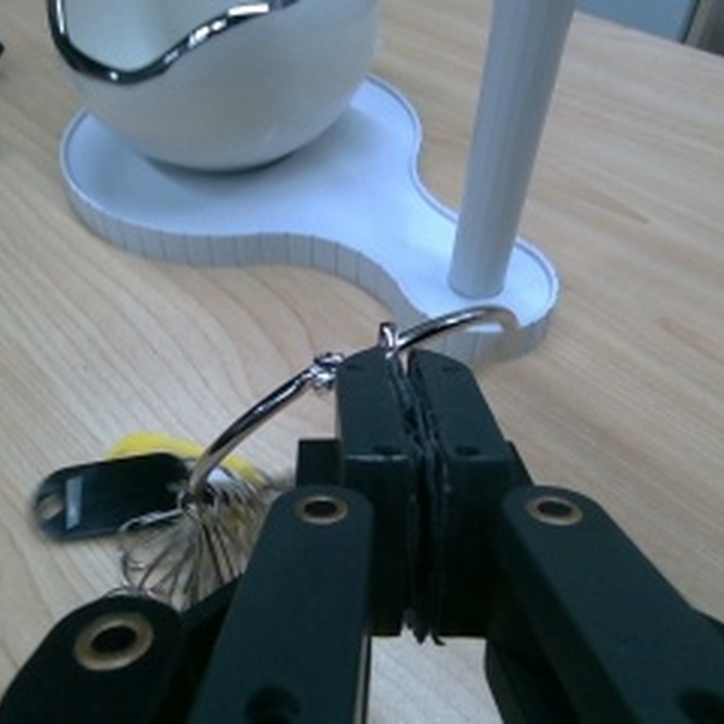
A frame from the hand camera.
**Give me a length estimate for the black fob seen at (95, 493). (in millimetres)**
About 43 mm

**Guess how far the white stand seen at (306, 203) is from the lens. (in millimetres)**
About 270 mm

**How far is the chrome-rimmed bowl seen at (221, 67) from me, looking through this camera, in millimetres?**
About 224 mm

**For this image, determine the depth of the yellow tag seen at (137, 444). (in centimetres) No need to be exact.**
About 20 cm

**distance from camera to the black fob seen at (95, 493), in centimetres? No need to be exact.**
About 19 cm

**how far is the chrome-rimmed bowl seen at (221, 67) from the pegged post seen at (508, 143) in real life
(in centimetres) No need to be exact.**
About 10 cm

